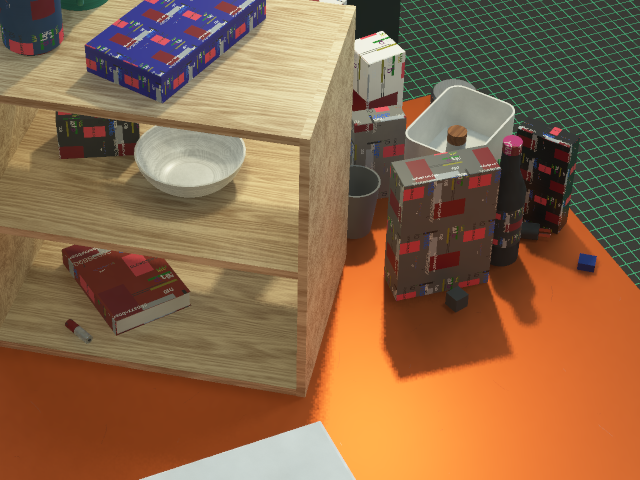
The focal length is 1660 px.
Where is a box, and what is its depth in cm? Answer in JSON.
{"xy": [547, 172], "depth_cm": 265.0}
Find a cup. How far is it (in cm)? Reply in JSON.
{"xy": [361, 200], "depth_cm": 263.1}
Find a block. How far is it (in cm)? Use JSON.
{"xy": [456, 299], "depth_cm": 256.1}
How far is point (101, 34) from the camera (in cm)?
220.5
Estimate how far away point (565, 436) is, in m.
2.388
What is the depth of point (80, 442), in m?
2.362
